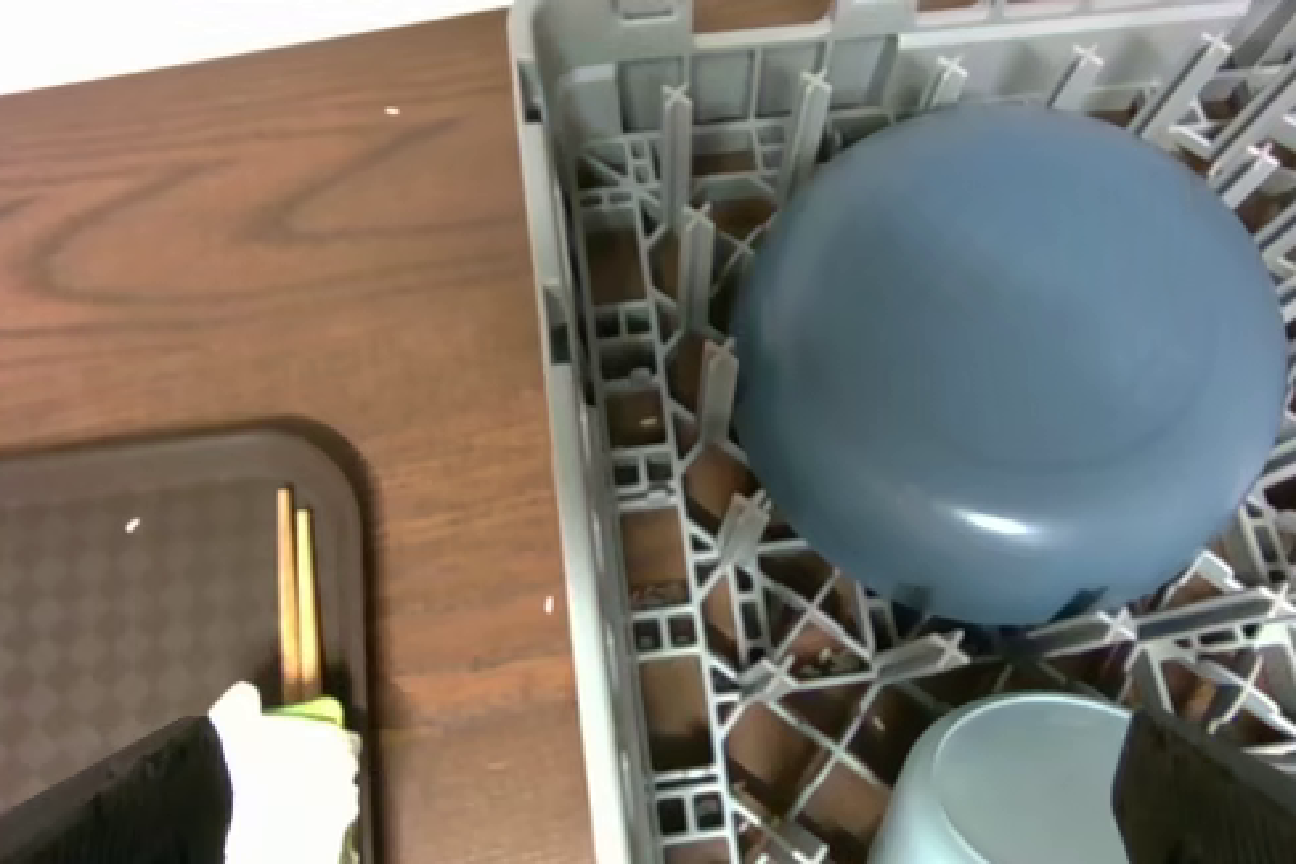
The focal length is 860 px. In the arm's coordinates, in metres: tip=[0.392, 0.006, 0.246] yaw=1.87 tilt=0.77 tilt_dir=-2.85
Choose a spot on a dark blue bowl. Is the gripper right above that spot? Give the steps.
Dark blue bowl: pixel (1013, 340)
Going straight down, the gripper lands at: (676, 783)
Gap right in the image ≈ 0.109 m
Gap up in the image ≈ 0.136 m
Image right, in the arm's axes = (cos(yaw), sin(yaw)) = (cos(1.87), sin(1.87)) = (-0.295, 0.956)
Image up, in the arm's axes = (-sin(yaw), cos(yaw)) = (-0.956, -0.295)
Move = gap right * image right + gap up * image up = 0.109 * (-0.295, 0.956) + 0.136 * (-0.956, -0.295) = (-0.162, 0.064) m
Goal = tip + move = (0.392, 0.006) + (-0.162, 0.064) = (0.230, 0.070) m
Length of the move = sqrt((-0.162)^2 + 0.064^2) = 0.174 m
Lined up (within 0.02 m)? 0.174 >= 0.02, so no
